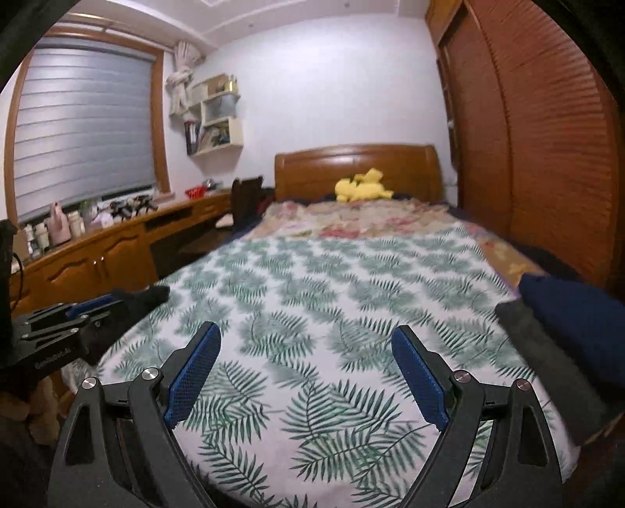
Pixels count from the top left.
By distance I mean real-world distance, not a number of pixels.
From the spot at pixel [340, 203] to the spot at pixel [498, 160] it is 1.18 metres.
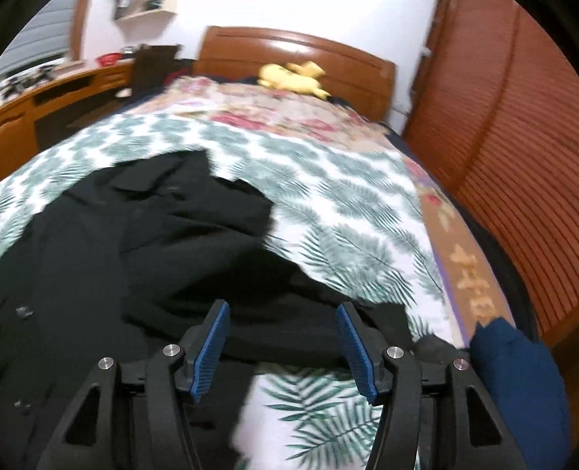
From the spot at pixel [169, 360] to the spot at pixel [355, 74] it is 1.84 metres.
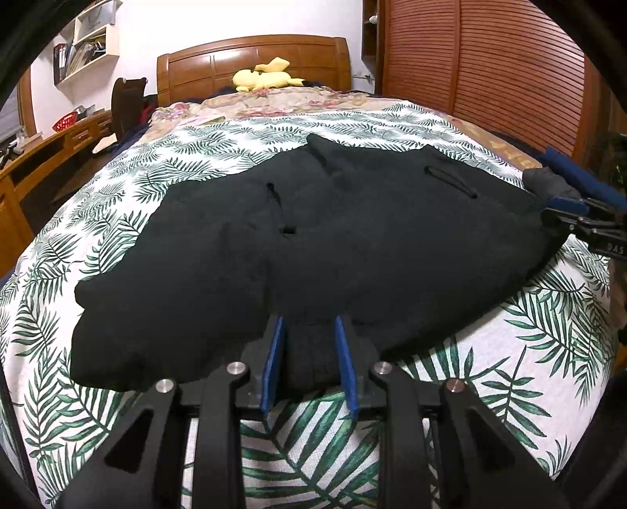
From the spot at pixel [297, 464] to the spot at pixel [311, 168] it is 0.27 metres.
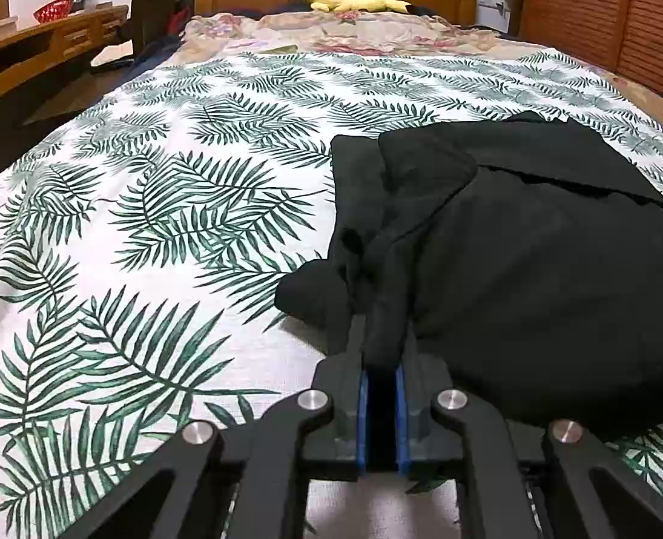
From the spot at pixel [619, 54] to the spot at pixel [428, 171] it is 1.26 metres.
